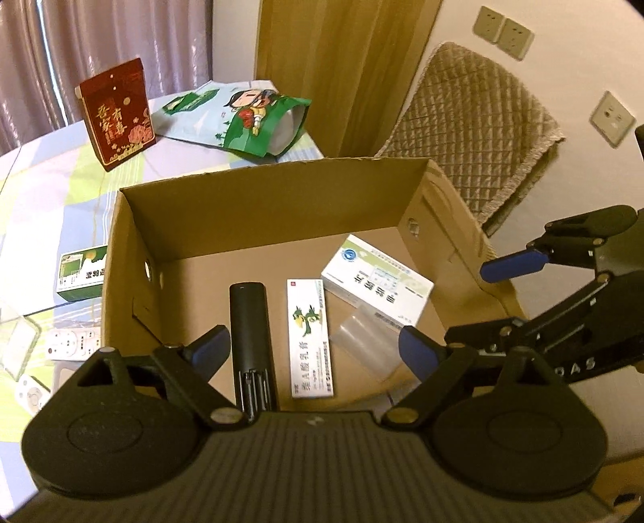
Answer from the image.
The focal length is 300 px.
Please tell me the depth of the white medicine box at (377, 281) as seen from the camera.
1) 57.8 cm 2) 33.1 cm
2
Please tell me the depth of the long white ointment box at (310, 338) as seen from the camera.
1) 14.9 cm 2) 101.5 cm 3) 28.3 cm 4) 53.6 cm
3
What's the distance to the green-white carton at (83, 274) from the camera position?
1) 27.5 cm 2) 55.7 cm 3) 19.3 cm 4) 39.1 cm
1
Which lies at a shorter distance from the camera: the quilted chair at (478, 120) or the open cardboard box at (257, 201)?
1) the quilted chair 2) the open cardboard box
2
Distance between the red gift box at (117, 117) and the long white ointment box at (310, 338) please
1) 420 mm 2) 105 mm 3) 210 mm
1
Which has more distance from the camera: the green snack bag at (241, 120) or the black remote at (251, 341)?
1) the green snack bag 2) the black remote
1
